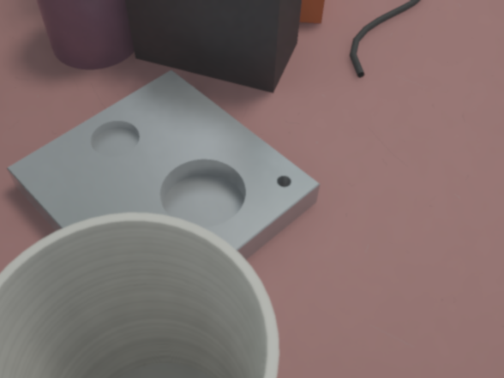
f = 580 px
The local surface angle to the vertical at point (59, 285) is 3 deg.
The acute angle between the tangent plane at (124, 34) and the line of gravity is 0 deg.
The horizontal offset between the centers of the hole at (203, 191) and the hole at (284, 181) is 3.6 cm.
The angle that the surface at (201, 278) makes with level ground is 87 deg.
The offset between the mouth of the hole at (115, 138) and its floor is 0.5 cm.
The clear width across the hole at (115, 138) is 2.3 cm.
